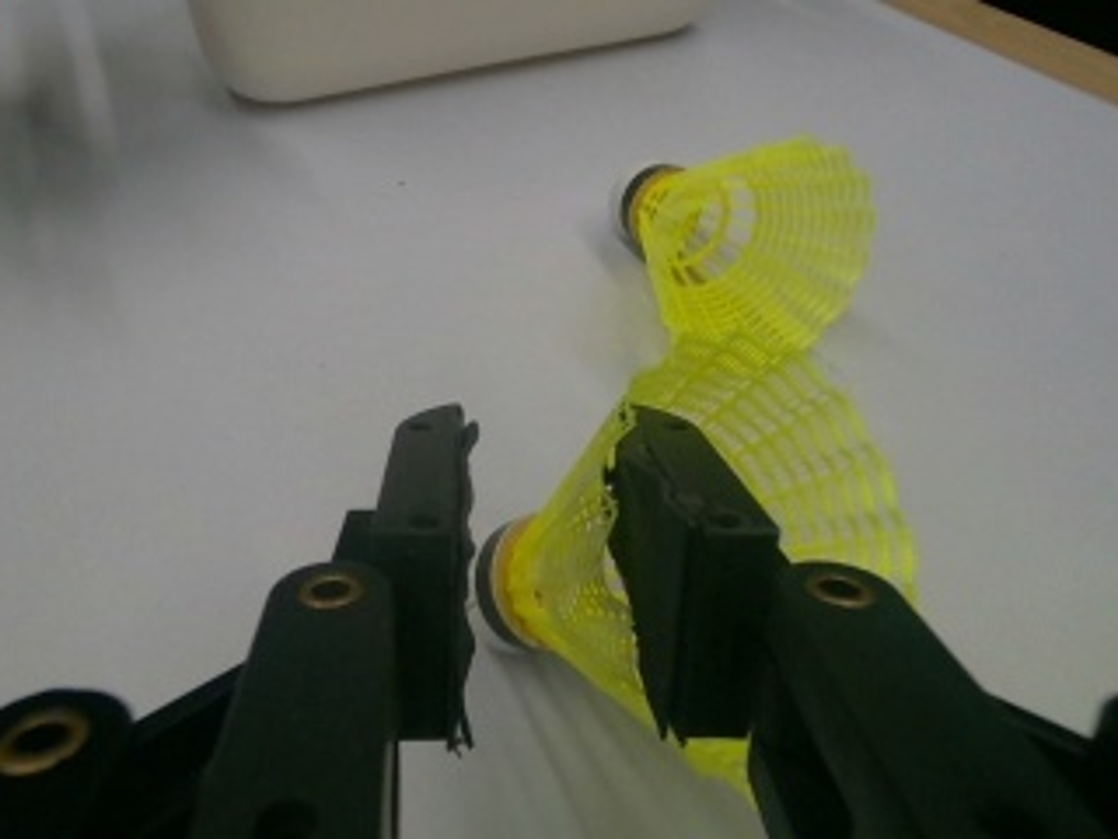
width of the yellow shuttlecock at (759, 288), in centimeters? 6.1 cm
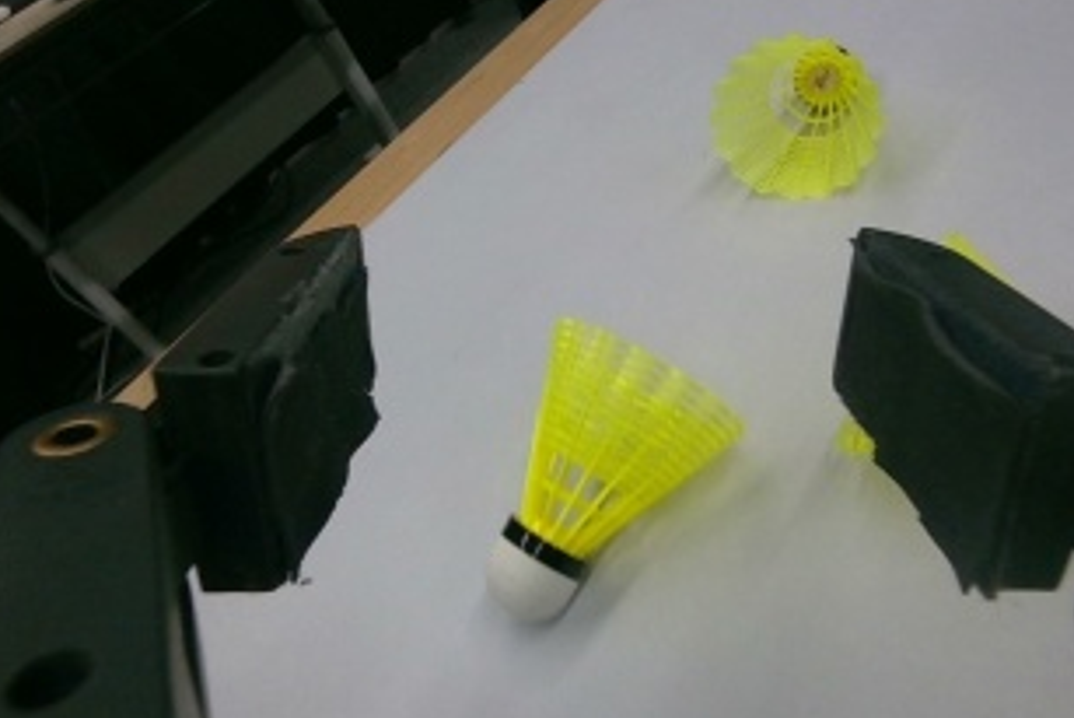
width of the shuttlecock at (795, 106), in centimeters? 6.4 cm
